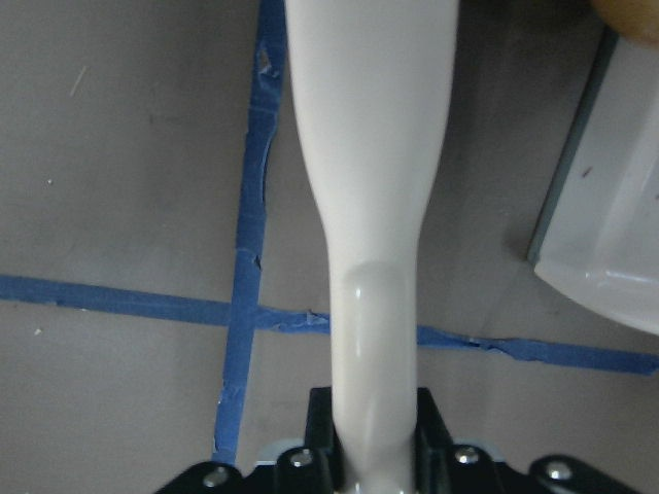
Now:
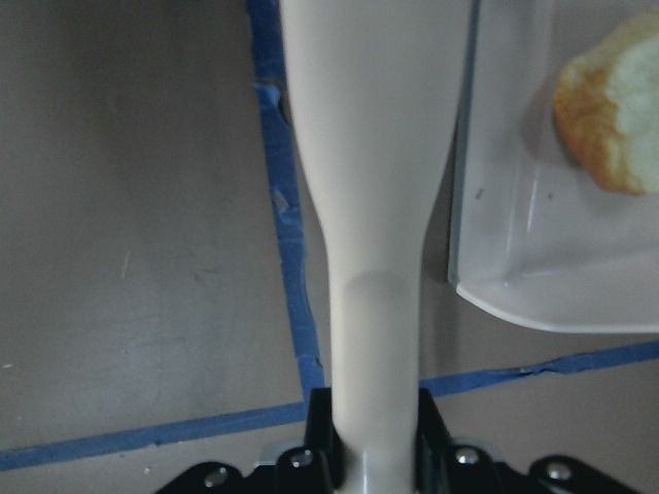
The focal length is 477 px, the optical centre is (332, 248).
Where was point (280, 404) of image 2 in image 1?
[204, 298]
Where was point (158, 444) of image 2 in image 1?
[58, 304]
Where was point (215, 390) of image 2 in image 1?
[137, 259]
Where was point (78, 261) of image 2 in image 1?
[27, 62]
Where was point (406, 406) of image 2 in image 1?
moved
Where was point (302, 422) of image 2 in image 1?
[222, 326]
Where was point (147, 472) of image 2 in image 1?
[38, 334]
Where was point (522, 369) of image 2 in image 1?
[471, 339]
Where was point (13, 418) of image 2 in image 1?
out of view
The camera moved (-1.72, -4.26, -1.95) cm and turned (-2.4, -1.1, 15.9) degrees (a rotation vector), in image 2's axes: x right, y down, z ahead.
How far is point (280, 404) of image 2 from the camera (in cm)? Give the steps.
In image 1: (204, 298)
Lens distortion: small
Without the rotation = (204, 298) rotated by (2.4, 1.1, -15.9) degrees = (230, 309)
Parallax in y = 309 - 404 = -95 px
Pixels from centre = 309 - 248 = 61 px
Depth = (focal length × move down - pixels from centre × move ahead) / parallax = (477 × (-4.26) - 61 × (-1.95)) / (-95) = (-2032.02 - (-118.95)) / (-95) = -1913.07 / (-95) = 20.1 cm
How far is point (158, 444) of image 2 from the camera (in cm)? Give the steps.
In image 1: (58, 304)
Lens distortion: small
Without the rotation = (58, 304) rotated by (2.4, 1.1, -15.9) degrees = (94, 354)
Parallax in y = 354 - 444 = -90 px
Pixels from centre = 354 - 248 = 106 px
Depth = (focal length × move down - pixels from centre × move ahead) / parallax = (477 × (-4.26) - 106 × (-1.95)) / (-90) = (-2032.02 - (-206.7)) / (-90) = -1825.32 / (-90) = 20.3 cm
